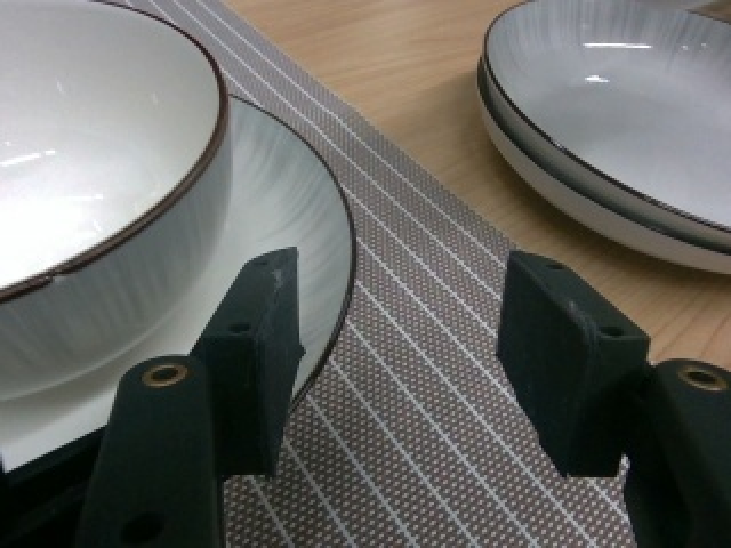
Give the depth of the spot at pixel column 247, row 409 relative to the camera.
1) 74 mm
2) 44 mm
1
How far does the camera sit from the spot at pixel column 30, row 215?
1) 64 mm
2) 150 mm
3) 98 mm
2
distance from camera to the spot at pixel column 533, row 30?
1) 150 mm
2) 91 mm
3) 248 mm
3
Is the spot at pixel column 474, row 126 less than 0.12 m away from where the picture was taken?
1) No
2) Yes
1
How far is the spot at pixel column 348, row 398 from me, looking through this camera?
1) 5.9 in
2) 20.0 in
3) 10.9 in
1
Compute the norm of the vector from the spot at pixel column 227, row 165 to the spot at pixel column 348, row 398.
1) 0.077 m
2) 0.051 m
1
